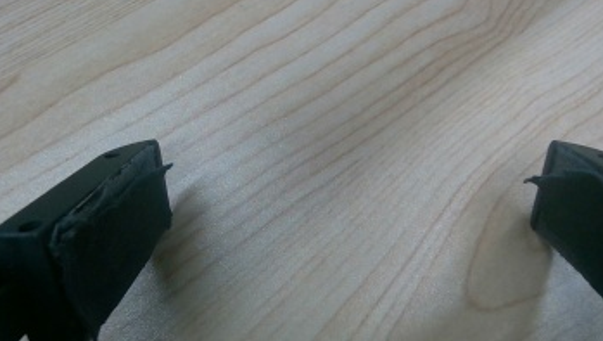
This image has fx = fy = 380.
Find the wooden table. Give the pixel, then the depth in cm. (318, 83), 11.1 cm
